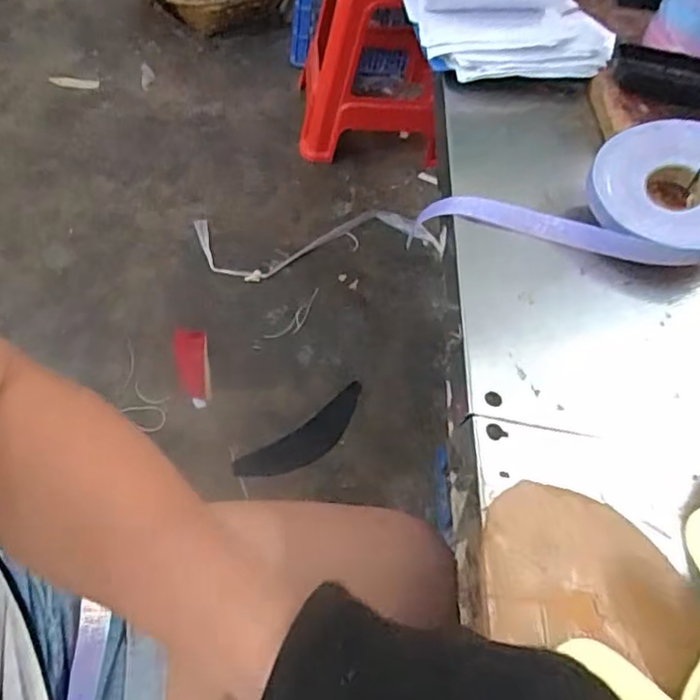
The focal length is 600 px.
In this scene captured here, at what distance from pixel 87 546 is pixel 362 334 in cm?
104.6

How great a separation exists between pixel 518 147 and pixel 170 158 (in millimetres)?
1081

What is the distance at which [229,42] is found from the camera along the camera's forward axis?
6.201ft

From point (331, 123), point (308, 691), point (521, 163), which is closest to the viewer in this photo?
point (308, 691)

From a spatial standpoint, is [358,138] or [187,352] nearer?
[187,352]

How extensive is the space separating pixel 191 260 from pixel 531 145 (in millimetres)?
898

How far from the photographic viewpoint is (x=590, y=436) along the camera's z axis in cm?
40.1

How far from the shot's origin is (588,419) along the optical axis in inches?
16.01

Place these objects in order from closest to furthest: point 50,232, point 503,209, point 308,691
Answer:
point 308,691
point 503,209
point 50,232

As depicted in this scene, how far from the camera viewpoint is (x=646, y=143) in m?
0.488

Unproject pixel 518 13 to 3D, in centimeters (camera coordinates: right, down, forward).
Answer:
(17.3, -35.7, 63.2)

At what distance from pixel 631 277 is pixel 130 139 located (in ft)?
4.508

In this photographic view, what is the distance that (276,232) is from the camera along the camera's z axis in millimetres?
1394

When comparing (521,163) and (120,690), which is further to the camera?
(521,163)

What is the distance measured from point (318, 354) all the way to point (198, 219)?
1.505 ft

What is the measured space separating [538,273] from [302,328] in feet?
2.773

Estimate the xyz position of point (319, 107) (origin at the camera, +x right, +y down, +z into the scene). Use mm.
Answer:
(-82, -634, 1499)

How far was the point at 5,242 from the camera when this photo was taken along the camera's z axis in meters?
1.327

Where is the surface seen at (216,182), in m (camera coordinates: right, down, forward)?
(-0.341, -0.428, 1.442)

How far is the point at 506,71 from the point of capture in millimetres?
575

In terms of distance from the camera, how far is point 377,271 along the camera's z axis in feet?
4.483

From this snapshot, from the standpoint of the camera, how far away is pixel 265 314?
4.175 ft

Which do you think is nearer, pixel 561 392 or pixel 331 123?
pixel 561 392
